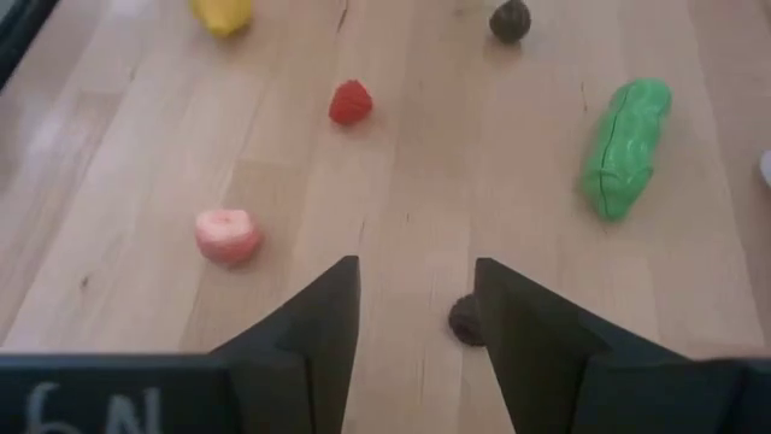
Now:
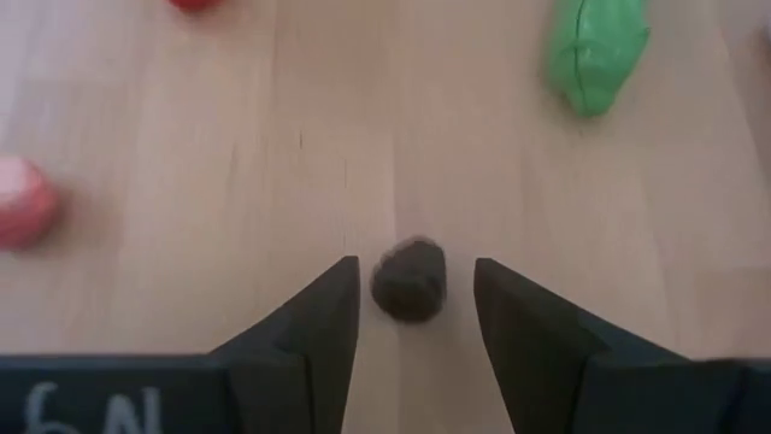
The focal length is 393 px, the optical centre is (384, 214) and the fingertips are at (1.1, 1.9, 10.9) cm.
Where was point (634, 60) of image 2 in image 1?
[642, 186]
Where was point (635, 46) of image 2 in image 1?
[643, 177]
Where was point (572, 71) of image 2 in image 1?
[598, 188]
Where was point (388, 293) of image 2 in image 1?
[460, 324]
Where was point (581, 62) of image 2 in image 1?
[604, 183]
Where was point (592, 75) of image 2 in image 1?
[611, 194]
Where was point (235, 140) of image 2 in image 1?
[365, 211]
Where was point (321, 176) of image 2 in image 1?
[419, 240]
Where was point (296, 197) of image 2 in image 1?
[402, 252]
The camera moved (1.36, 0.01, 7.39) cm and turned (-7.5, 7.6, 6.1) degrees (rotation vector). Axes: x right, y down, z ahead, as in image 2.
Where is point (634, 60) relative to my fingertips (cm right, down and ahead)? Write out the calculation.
Same point in image 1: (642, 186)
Lens distortion: small
Corrected for the turn = (642, 186) rotated by (7.5, -7.6, -6.1) degrees = (571, 114)
Parallax in x = 571 - 634 = -63 px
Pixels from centre = 571 - 384 = 187 px
Depth = (focal length * move right - pixels from centre * move ahead) / parallax = (393 * 1.36 - 187 * 7.39) / (-63) = (534.48 - 1381.93) / (-63) = -847.45 / (-63) = 13.5 cm
Right of the camera ≈ 8.8 cm
Down from the camera ≈ -5.3 cm
Offset = (right, down, depth) - fingertips = (8.8, -5.3, 13.5) - (1.1, 1.9, 10.9) = (7.7, -7.2, 2.6) cm
Between the fingers? no
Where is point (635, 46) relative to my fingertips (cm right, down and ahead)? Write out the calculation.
Same point in image 1: (643, 177)
Lens distortion: small
Corrected for the turn = (643, 177) rotated by (7.5, -7.6, -6.1) degrees = (571, 105)
Parallax in x = 571 - 635 = -64 px
Pixels from centre = 571 - 384 = 187 px
Depth = (focal length * move right - pixels from centre * move ahead) / parallax = (393 * 1.36 - 187 * 7.39) / (-64) = (534.48 - 1381.93) / (-64) = -847.45 / (-64) = 13.2 cm
Right of the camera ≈ 8.6 cm
Down from the camera ≈ -5.7 cm
Offset = (right, down, depth) - fingertips = (8.6, -5.7, 13.2) - (1.1, 1.9, 10.9) = (7.5, -7.6, 2.3) cm
Between the fingers? no
